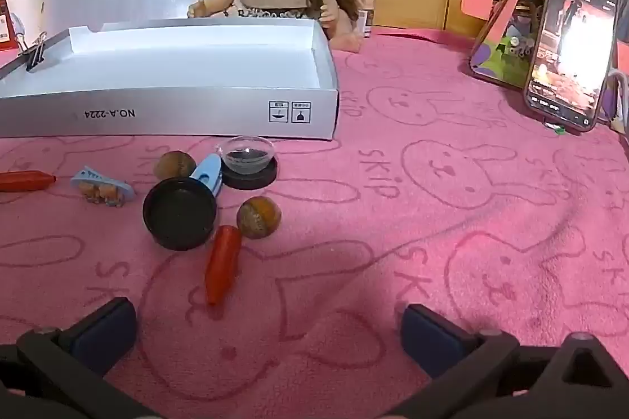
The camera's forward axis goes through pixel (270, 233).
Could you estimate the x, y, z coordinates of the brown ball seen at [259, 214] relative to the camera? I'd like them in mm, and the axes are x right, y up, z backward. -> (-5, -4, -193)
